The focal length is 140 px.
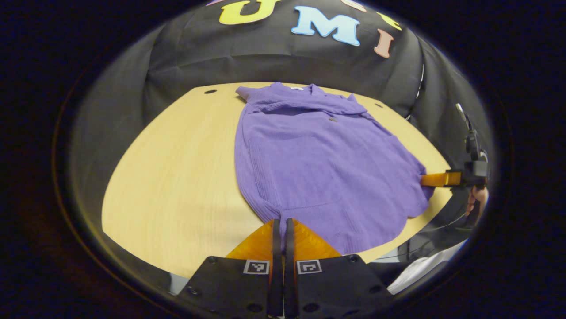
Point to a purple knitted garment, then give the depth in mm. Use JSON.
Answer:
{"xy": [323, 164], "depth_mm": 227}

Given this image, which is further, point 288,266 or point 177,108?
point 177,108

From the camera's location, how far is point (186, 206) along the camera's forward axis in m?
0.16

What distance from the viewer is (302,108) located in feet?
1.14

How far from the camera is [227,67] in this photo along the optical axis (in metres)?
0.55

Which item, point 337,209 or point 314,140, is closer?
point 337,209

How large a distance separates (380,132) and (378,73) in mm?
658

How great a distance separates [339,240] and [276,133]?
23.6 centimetres

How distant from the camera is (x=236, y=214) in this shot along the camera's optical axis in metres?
0.16

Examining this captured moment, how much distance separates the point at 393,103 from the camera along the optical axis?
0.69 metres

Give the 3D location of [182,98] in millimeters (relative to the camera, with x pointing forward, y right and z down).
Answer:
(464, -461, -338)

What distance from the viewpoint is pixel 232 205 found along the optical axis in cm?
17.0

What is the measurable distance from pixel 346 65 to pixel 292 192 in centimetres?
83.6

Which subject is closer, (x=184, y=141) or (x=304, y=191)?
(x=304, y=191)

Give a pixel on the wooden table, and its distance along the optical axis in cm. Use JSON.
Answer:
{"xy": [176, 168], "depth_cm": 20.3}

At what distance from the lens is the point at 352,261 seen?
60 millimetres

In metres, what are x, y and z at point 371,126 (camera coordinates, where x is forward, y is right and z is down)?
(0.351, 0.268, -0.123)

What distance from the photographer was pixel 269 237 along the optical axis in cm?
10.3

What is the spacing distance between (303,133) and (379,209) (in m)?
0.21
